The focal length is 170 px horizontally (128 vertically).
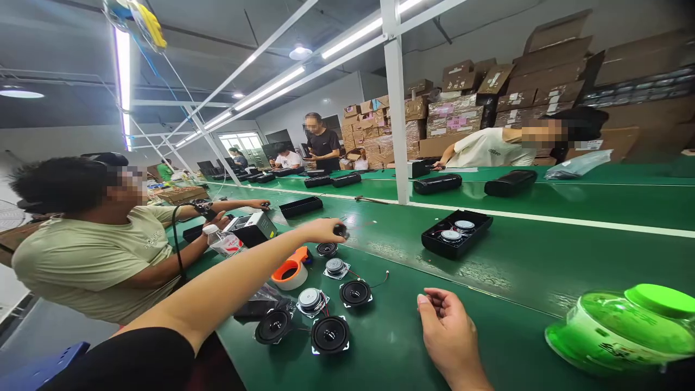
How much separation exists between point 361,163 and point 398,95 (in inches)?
154.13

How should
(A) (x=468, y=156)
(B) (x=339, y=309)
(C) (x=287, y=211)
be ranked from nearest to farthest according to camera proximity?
(B) (x=339, y=309), (C) (x=287, y=211), (A) (x=468, y=156)

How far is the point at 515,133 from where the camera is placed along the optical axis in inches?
42.17

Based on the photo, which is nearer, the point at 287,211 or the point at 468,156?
the point at 287,211

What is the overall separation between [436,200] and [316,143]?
1.55 m

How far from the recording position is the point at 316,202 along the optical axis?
0.93 metres

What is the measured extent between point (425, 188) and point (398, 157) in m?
0.31

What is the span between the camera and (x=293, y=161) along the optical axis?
293.1 centimetres

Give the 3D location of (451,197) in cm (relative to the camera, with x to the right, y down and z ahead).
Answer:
(64.6, -1.1, 98.6)

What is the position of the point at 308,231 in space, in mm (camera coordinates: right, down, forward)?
(-76, 100, 386)

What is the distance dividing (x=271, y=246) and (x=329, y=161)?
1.79m

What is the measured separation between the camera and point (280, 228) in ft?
2.60

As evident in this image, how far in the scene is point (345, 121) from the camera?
4.14 m

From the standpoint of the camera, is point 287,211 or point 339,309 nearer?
point 339,309

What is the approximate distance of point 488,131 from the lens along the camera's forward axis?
1098 mm

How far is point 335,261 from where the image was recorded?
482mm

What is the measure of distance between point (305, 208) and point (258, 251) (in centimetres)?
59.4

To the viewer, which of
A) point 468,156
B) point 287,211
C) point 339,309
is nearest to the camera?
point 339,309

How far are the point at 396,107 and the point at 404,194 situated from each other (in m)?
0.45

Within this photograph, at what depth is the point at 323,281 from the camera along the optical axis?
1.532 feet

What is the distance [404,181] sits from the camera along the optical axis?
0.75 metres

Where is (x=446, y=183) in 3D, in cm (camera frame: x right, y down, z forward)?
(55.1, -10.3, 88.4)
